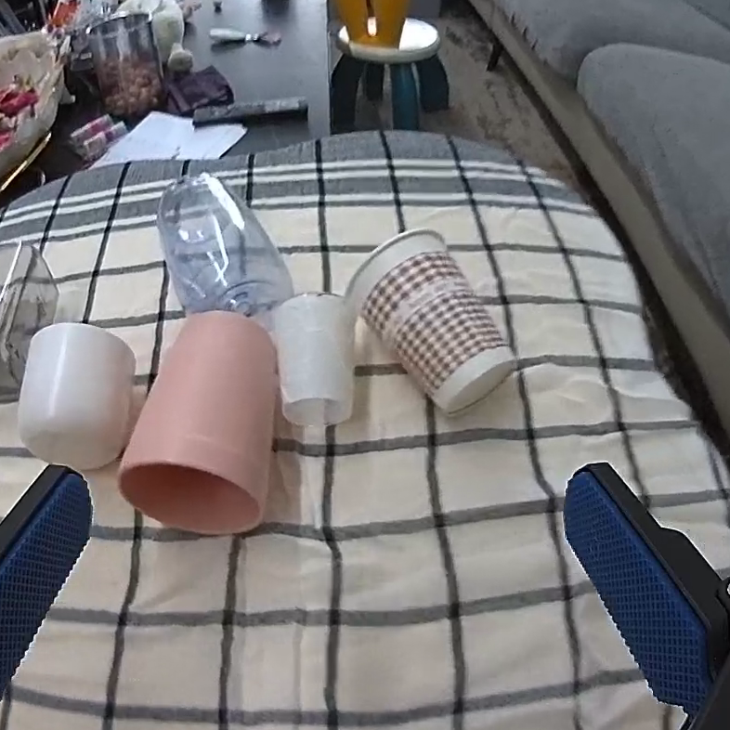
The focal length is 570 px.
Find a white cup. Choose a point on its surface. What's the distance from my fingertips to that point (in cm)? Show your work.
Where the fingertips would meet: pixel (331, 464), depth ≈ 12.9 cm
White cup: pixel (316, 323), depth ≈ 32.3 cm
Forward = object depth - fingertip depth = 32.3 - 12.9 = 19.4 cm
Right of the fingertips ≈ -0.7 cm
Down from the fingertips ≈ -2.7 cm
Distance = √(forward² + right² + down²) = √(19.4² + (-0.7)² + (-2.7)²) = 19.6 cm
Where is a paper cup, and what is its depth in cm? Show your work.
Position in the image: (409, 290)
Opposite edges: (392, 351), (473, 290)
Size in the image = √((473 - 392)² + (351 - 290)²) = 101 px
Real size ≈ 5.7 cm
Distance from the camera = focal length · real size / size in the image = 570 · 5.7 / 101 = 32.2 cm
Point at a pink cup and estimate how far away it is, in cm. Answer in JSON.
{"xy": [197, 457], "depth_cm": 23.9}
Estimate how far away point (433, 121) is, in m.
1.49
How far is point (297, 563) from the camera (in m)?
0.27
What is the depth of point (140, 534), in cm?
28.4
